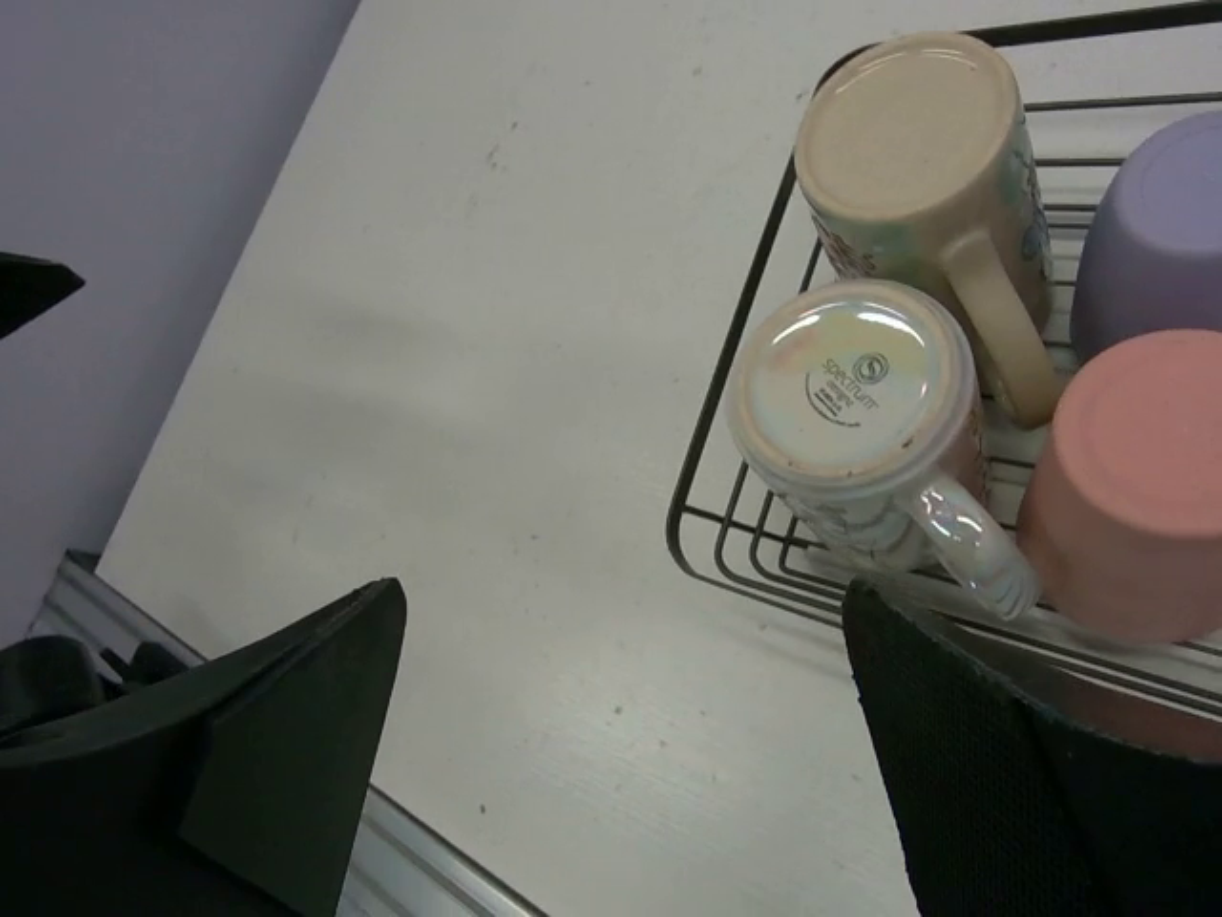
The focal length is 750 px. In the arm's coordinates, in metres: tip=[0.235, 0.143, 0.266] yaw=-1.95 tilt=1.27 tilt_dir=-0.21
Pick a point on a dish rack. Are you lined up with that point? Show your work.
Dish rack: at (736, 539)
Where the gripper would land if it went straight down: (884, 664)
Error right in the picture: about -0.071 m
Error up in the picture: about 0.071 m
Picture right, in the arm's axes = (cos(yaw), sin(yaw)) = (cos(-1.95), sin(-1.95)) = (-0.370, -0.929)
Picture up, in the arm's axes = (-sin(yaw), cos(yaw)) = (0.929, -0.370)
Move = error right * picture right + error up * picture up = -0.071 * (-0.370, -0.929) + 0.071 * (0.929, -0.370) = (0.092, 0.040) m
Goal = tip + move = (0.235, 0.143) + (0.092, 0.040) = (0.327, 0.183) m
Distance to move = sqrt(0.092^2 + 0.040^2) = 0.100 m
Lined up (within 0.02 m)? 0.100 >= 0.02, so no
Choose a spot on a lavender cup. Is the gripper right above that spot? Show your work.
Lavender cup: at (1152, 256)
Where the gripper would land if it went straight down: (884, 664)
Error right in the picture: about 0.122 m
Error up in the picture: about 0.109 m
Picture right, in the arm's axes = (cos(yaw), sin(yaw)) = (cos(-1.95), sin(-1.95)) = (-0.370, -0.929)
Picture up, in the arm's axes = (-sin(yaw), cos(yaw)) = (0.929, -0.370)
Move = error right * picture right + error up * picture up = 0.122 * (-0.370, -0.929) + 0.109 * (0.929, -0.370) = (0.056, -0.154) m
Goal = tip + move = (0.235, 0.143) + (0.056, -0.154) = (0.291, -0.011) m
Distance to move = sqrt(0.056^2 + (-0.154)^2) = 0.164 m
Lined up (within 0.02 m)? 0.164 >= 0.02, so no
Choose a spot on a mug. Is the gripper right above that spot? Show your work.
Mug: at (913, 163)
Where the gripper would land if it went straight down: (884, 664)
Error right in the picture: about 0.060 m
Error up in the picture: about 0.144 m
Picture right, in the arm's axes = (cos(yaw), sin(yaw)) = (cos(-1.95), sin(-1.95)) = (-0.370, -0.929)
Picture up, in the arm's axes = (-sin(yaw), cos(yaw)) = (0.929, -0.370)
Move = error right * picture right + error up * picture up = 0.060 * (-0.370, -0.929) + 0.144 * (0.929, -0.370) = (0.112, -0.109) m
Goal = tip + move = (0.235, 0.143) + (0.112, -0.109) = (0.347, 0.034) m
Distance to move = sqrt(0.112^2 + (-0.109)^2) = 0.156 m
Lined up (within 0.02 m)? 0.156 >= 0.02, so no
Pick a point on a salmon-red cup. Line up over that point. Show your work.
Salmon-red cup: at (1121, 505)
Where the gripper would land if it went straight down: (884, 664)
Error right in the picture: about 0.096 m
Error up in the picture: about 0.024 m
Picture right, in the arm's axes = (cos(yaw), sin(yaw)) = (cos(-1.95), sin(-1.95)) = (-0.370, -0.929)
Picture up, in the arm's axes = (-sin(yaw), cos(yaw)) = (0.929, -0.370)
Move = error right * picture right + error up * picture up = 0.096 * (-0.370, -0.929) + 0.024 * (0.929, -0.370) = (-0.013, -0.098) m
Goal = tip + move = (0.235, 0.143) + (-0.013, -0.098) = (0.222, 0.045) m
Distance to move = sqrt((-0.013)^2 + (-0.098)^2) = 0.099 m
Lined up already (within 0.02 m)? 0.099 >= 0.02, so no
